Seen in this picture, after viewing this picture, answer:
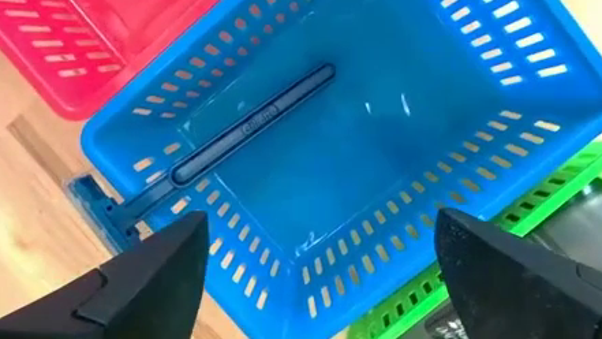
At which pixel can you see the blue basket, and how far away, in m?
[497,79], 0.194 m

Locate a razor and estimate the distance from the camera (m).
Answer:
(253,127), 0.172 m

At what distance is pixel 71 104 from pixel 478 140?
162 mm

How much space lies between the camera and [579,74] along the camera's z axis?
15.3 cm

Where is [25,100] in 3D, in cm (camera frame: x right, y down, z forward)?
(-13.1, -3.3, 20.6)

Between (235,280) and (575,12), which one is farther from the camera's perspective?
(575,12)

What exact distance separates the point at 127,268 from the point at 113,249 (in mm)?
84

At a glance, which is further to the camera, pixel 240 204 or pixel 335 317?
pixel 240 204

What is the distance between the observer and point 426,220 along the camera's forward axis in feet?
0.566

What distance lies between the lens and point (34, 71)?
0.478 feet

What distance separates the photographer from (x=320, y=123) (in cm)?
20.2

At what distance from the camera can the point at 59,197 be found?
0.214m

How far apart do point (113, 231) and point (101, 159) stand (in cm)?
2.5

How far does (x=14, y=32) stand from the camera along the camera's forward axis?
148 mm

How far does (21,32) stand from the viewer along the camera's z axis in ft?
0.496

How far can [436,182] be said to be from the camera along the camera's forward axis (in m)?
0.190

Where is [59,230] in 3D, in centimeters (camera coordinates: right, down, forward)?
(-12.0, 3.0, 21.6)

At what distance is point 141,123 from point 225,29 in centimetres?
5.1

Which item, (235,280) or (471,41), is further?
(471,41)
